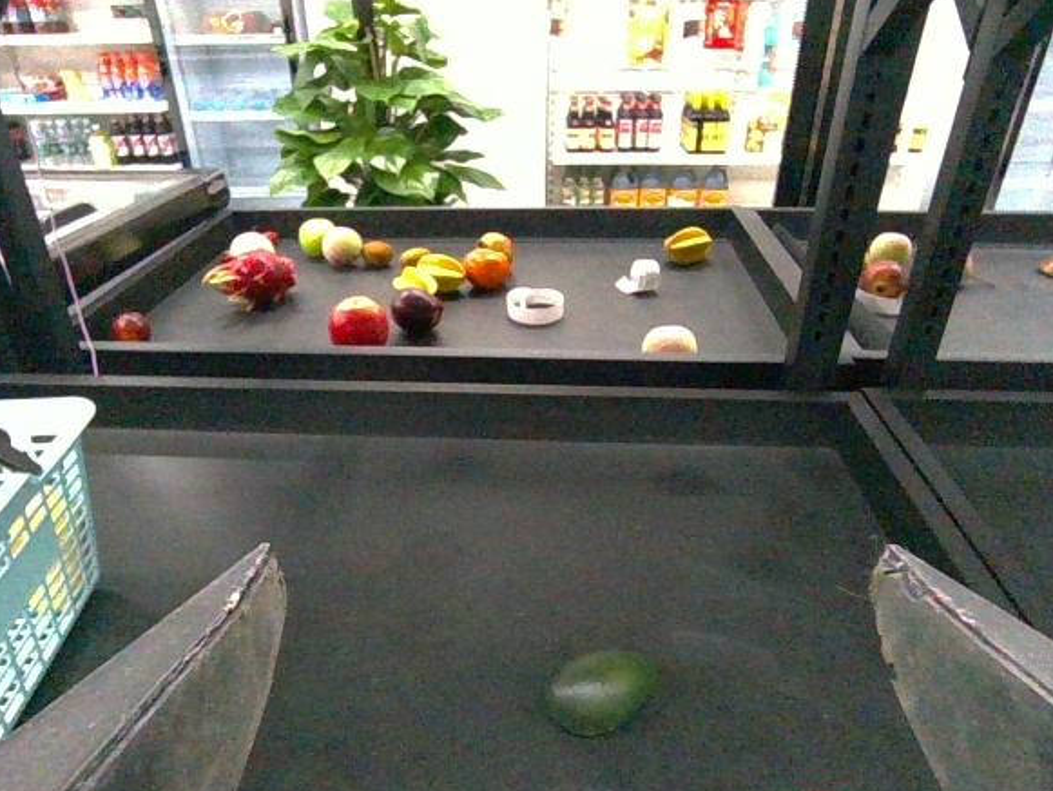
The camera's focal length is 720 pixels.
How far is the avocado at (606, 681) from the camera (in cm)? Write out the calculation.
Real size ≈ 7.7 cm
Endpoints: (568, 732), (629, 651)
Size in pixels = √((629 − 568)² + (732 − 651)²) = 101 px
Distance = focal length × real size ÷ size in pixels = 720 × 7.7 ÷ 101 = 54.9 cm
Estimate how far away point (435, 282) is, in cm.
132.1
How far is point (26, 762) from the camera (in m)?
0.061
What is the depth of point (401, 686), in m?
0.601
